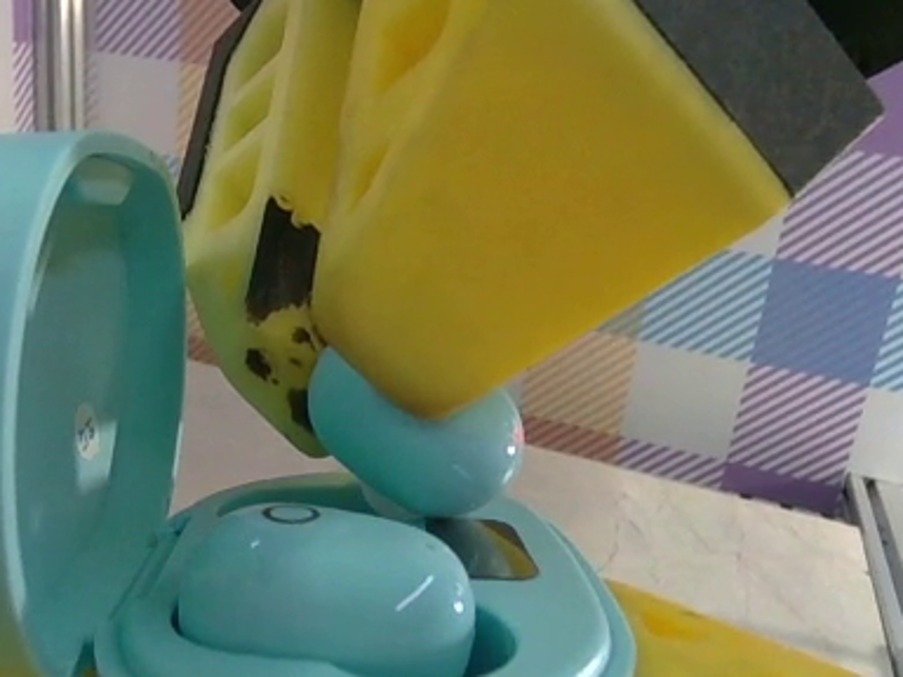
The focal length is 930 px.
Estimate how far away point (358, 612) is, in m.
0.06
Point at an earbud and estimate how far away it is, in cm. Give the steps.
Position in the image: (365, 595)
Opposite edges: (191, 563), (474, 615)
Apparent size = sqrt((474 - 191)^2 + (615 - 563)^2) = 288 px
Physical size: about 2.1 cm
Distance = focal length * physical size / apparent size = 930 * 2.1 / 288 = 6.8 cm
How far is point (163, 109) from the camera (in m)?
0.86
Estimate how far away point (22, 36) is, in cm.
84.2
